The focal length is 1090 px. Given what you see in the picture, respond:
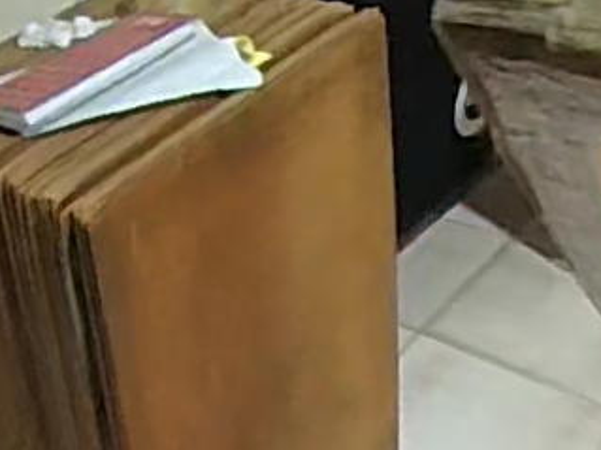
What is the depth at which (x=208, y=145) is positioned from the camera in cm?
124.0

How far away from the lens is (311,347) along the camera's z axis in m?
1.51

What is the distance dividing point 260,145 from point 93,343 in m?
0.32

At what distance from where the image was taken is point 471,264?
221.9 cm

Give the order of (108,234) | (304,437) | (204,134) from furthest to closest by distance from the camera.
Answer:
(304,437) → (204,134) → (108,234)

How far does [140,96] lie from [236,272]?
241 mm

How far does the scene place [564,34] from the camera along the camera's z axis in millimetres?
332

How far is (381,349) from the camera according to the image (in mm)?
1691

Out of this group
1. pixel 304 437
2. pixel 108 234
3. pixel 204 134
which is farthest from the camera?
pixel 304 437

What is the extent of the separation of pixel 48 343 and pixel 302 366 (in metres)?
0.41

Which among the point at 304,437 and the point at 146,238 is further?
the point at 304,437

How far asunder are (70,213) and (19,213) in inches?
3.13

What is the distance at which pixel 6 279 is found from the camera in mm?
1234

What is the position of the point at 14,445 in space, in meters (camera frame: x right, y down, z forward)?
(-0.392, 0.304, 1.452)

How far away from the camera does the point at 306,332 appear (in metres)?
1.49

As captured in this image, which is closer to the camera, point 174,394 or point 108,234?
point 108,234

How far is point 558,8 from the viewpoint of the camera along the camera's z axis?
0.34 meters

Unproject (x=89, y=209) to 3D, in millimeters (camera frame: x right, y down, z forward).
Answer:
(-213, -16, 1093)

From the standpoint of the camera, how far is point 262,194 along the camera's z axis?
1.34m

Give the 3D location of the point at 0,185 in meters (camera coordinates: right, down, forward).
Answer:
(-0.325, -0.045, 1.161)

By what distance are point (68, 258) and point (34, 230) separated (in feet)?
0.16

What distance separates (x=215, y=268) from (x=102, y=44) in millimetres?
373
